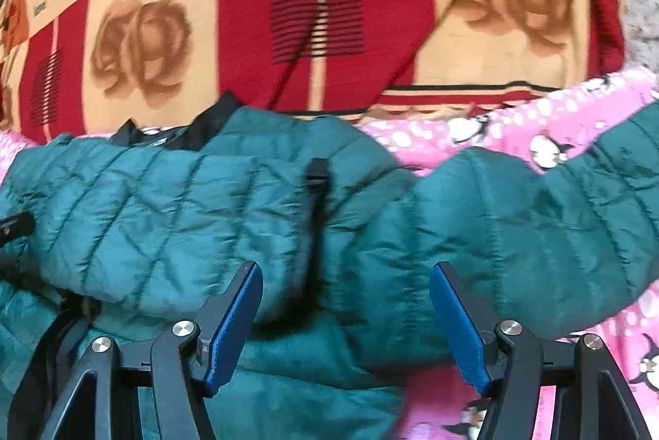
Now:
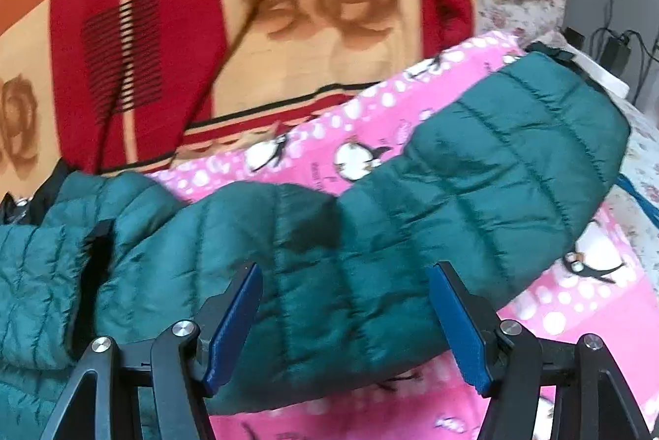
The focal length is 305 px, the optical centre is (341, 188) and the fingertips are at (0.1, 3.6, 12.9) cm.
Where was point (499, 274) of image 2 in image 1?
out of view
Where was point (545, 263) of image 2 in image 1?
out of view
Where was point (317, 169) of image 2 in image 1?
[517, 152]
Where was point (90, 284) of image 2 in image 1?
[315, 224]
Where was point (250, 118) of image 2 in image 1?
[448, 93]
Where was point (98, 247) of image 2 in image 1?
[319, 185]
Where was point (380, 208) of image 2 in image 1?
[579, 192]
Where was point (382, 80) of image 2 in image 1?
[562, 87]
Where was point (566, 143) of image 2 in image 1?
out of view
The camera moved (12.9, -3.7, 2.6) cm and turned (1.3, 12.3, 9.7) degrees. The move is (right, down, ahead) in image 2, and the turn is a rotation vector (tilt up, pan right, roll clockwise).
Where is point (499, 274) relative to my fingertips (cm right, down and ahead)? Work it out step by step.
Same point in image 1: out of view, so can't triangulate
Depth by eye ≈ 15.4 cm
Right of the camera ≈ 9.1 cm
Down from the camera ≈ 4.9 cm
Offset = (right, down, depth) − fingertips = (9.1, 4.9, 15.4) − (0.1, 3.6, 12.9) = (9.0, 1.3, 2.5) cm
Is that point where the fingertips would close? no
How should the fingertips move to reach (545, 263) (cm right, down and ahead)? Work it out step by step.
Same point in image 1: out of view, so can't triangulate
Depth by eye ≈ 14.9 cm
Right of the camera ≈ 12.2 cm
Down from the camera ≈ 4.5 cm
Offset = (right, down, depth) − fingertips = (12.2, 4.5, 14.9) − (0.1, 3.6, 12.9) = (12.1, 0.9, 2.0) cm
Is that point where the fingertips would close? no
